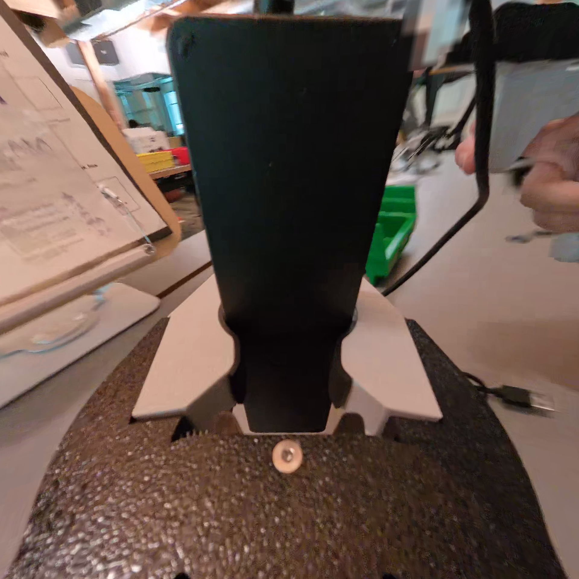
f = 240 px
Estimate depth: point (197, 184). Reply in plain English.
Roughly 0.059 m from the viewpoint.
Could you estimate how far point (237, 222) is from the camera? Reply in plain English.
That's 0.064 m.
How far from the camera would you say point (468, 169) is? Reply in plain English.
Roughly 0.150 m.
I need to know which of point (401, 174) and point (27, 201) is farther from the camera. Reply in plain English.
Point (401, 174) is farther.
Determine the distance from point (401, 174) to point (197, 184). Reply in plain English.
~1.184 m
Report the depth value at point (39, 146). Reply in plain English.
It's roughly 0.263 m from the lens.
